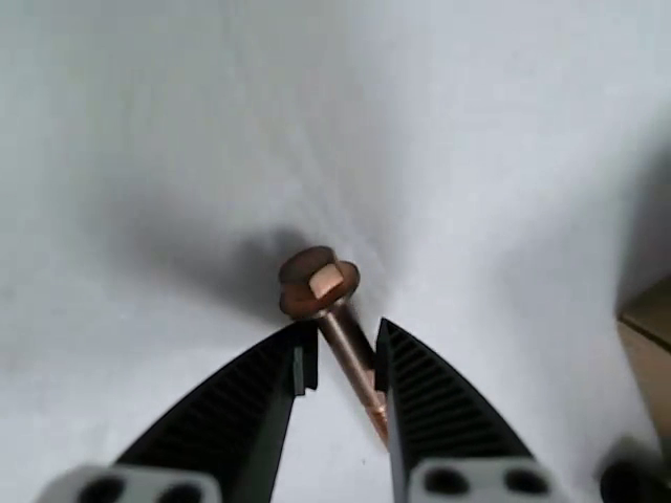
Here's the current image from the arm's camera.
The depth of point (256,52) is 106 millimetres.
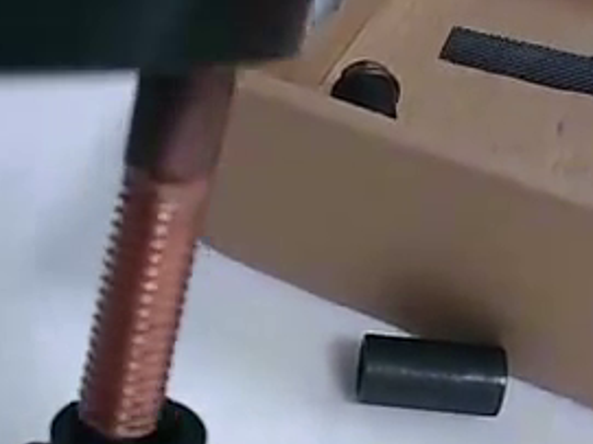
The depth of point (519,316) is 244 millimetres.
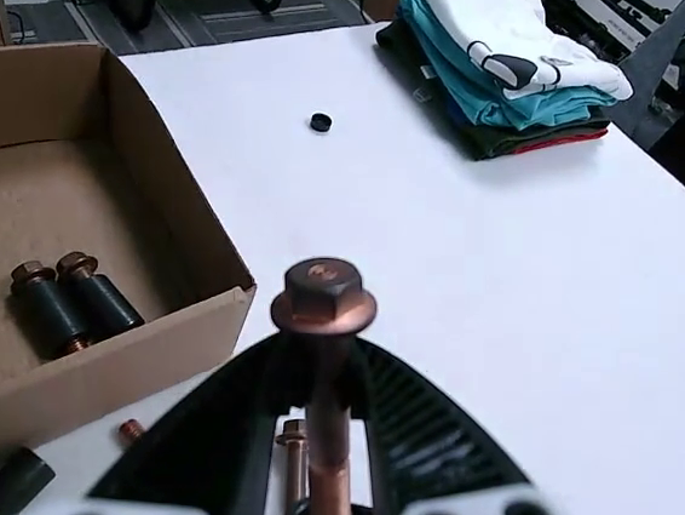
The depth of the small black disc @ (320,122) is 408 millimetres.
